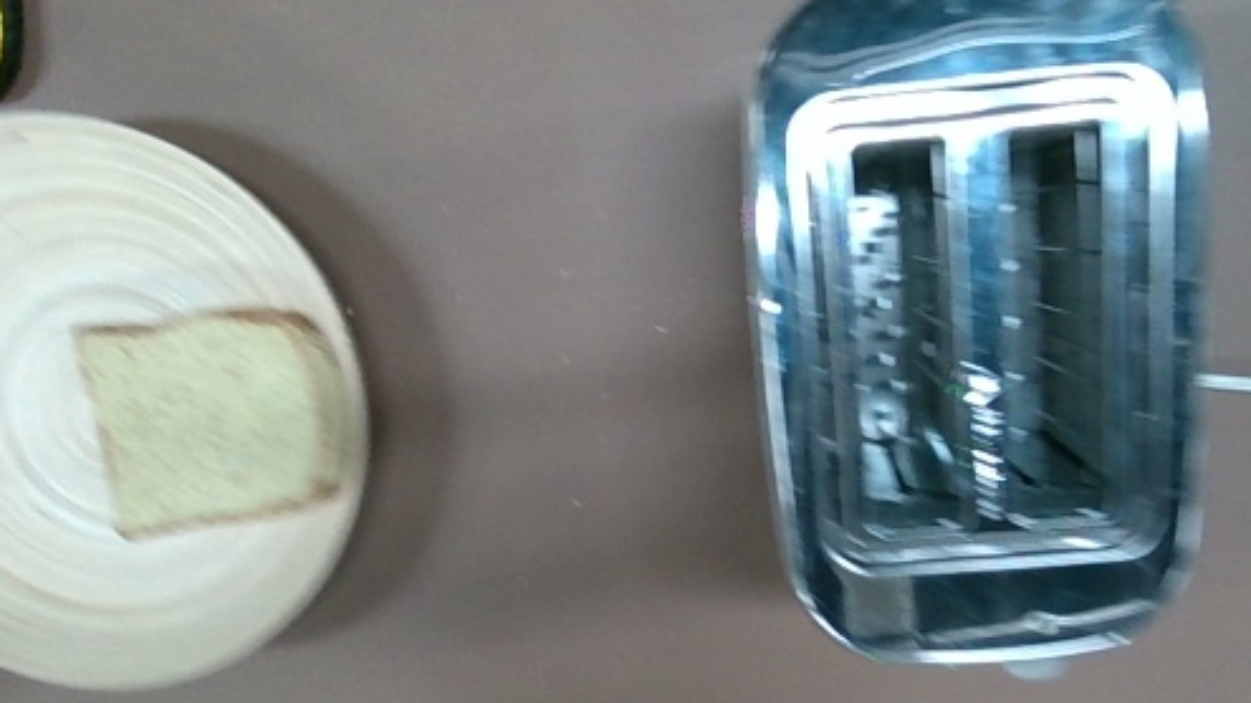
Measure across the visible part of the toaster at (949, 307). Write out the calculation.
Real size ≈ 15.4 cm
Edge pixels: (751, 307), (1199, 307)
Size in pixels = 1199 − 751 = 448 px
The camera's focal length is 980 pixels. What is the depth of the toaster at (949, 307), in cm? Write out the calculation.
Depth = focal length × real size ÷ size in pixels = 980 × 15.4 ÷ 448 = 33.7 cm
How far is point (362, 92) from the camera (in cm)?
50.8
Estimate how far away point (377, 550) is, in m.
0.569
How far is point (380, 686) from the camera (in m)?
0.587
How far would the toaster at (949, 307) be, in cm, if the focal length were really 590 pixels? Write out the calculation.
Depth = focal length × real size ÷ size in pixels = 590 × 15.4 ÷ 448 = 20.3 cm
